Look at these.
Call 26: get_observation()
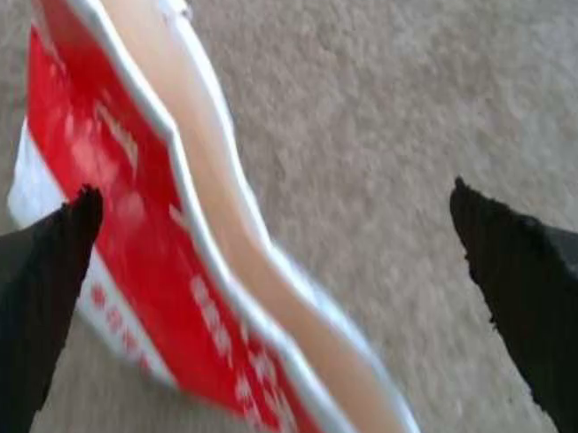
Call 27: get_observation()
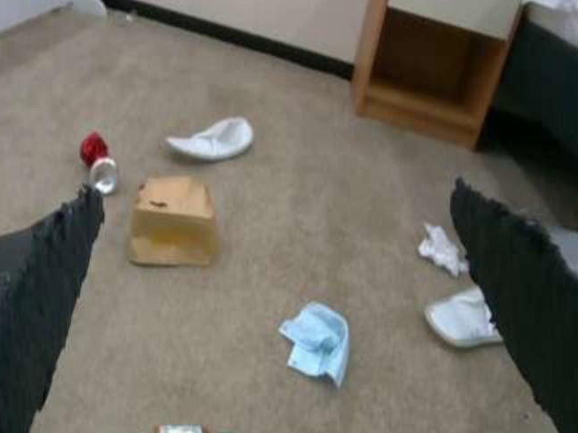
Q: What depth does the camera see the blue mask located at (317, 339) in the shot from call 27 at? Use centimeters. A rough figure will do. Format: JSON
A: {"value_cm": 67}
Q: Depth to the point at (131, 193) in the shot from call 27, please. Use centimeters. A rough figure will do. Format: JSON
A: {"value_cm": 84}
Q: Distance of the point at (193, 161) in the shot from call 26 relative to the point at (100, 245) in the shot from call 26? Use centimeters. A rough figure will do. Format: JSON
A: {"value_cm": 7}
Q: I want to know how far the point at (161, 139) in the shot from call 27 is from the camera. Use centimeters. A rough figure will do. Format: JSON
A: {"value_cm": 102}
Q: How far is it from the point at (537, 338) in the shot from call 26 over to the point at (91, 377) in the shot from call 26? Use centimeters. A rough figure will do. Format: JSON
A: {"value_cm": 14}
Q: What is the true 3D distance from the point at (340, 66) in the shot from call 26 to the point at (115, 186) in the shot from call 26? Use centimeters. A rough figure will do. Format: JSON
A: {"value_cm": 14}
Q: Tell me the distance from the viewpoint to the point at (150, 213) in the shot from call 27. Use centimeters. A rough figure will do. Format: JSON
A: {"value_cm": 69}
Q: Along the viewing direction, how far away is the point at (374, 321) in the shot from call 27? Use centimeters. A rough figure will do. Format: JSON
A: {"value_cm": 77}
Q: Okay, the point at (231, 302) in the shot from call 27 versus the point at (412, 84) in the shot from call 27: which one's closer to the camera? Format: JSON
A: {"value": "point at (231, 302) in the shot from call 27"}
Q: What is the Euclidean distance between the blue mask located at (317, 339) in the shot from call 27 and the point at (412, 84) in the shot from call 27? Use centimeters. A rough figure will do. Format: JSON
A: {"value_cm": 115}
